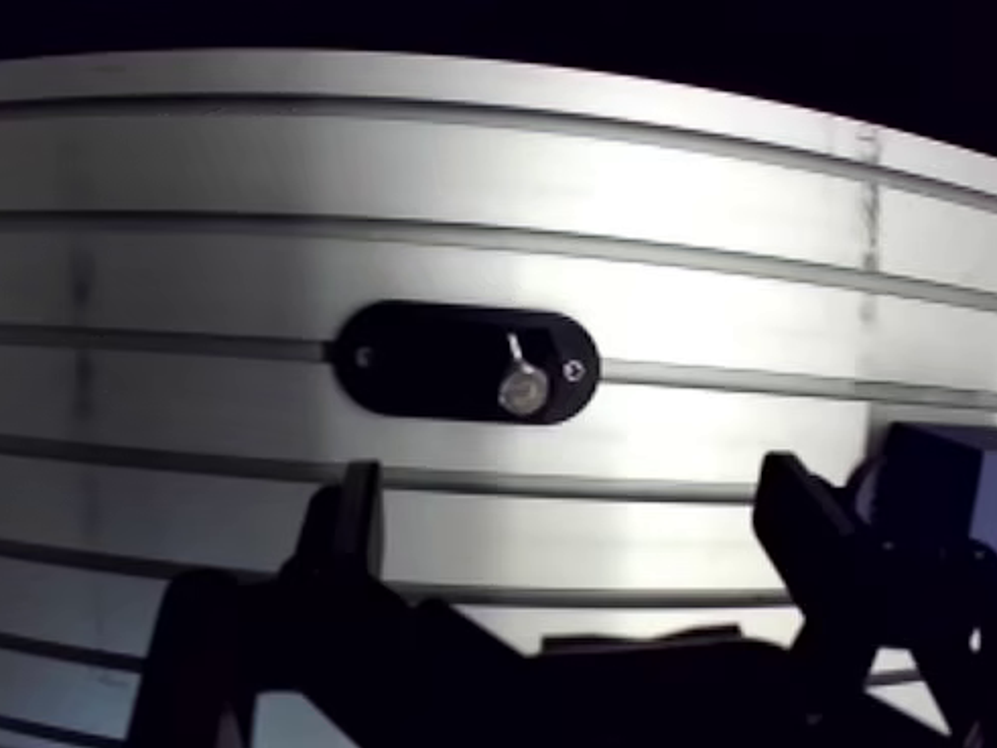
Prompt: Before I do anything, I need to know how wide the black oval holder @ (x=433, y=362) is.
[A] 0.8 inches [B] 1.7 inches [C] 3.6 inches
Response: [B] 1.7 inches

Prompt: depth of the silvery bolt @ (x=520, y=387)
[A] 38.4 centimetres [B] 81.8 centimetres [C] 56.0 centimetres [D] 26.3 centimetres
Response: [D] 26.3 centimetres

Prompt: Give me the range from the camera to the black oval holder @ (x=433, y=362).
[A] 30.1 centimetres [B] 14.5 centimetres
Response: [A] 30.1 centimetres

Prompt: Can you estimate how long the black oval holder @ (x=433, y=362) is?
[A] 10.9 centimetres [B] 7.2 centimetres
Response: [A] 10.9 centimetres

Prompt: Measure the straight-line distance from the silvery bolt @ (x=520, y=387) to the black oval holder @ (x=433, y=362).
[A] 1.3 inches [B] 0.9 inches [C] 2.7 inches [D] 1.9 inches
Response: [D] 1.9 inches

